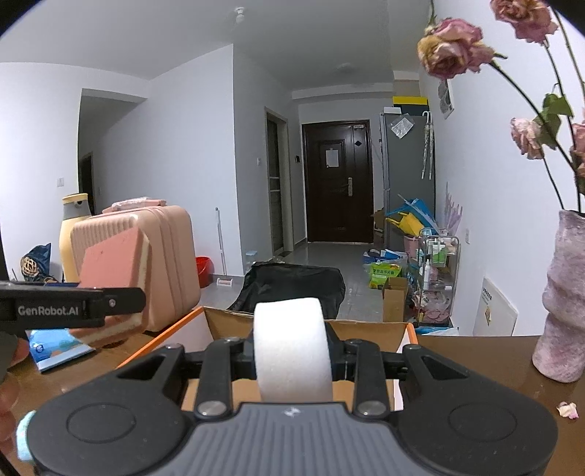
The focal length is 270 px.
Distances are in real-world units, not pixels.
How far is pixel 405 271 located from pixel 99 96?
4.008m

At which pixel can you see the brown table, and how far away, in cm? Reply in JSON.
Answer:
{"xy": [475, 359], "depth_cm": 33.8}

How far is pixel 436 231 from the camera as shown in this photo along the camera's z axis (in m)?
1.947

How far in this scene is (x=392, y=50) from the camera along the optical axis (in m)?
2.204

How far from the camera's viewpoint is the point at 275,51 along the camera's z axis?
2528 millimetres

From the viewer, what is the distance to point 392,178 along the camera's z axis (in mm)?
2590

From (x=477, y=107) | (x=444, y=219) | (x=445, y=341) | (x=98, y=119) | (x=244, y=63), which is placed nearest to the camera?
(x=445, y=341)

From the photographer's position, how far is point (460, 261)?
158.3 centimetres

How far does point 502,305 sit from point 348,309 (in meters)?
1.547

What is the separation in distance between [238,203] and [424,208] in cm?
183.4

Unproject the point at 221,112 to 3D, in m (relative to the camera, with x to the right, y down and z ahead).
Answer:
(-0.757, -1.603, 2.483)

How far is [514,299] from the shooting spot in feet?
2.533

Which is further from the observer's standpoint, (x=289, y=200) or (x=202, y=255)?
(x=289, y=200)

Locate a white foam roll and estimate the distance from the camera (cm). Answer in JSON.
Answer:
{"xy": [288, 325], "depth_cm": 9.9}

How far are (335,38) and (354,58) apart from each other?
1.991 ft

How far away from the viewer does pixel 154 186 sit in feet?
9.866

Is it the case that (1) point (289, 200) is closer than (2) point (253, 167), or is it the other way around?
(2) point (253, 167)

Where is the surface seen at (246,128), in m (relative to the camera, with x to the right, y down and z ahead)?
(-0.522, -1.520, 2.759)

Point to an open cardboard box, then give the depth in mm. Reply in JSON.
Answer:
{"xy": [365, 329], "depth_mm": 364}

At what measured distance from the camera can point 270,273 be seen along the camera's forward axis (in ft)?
4.264
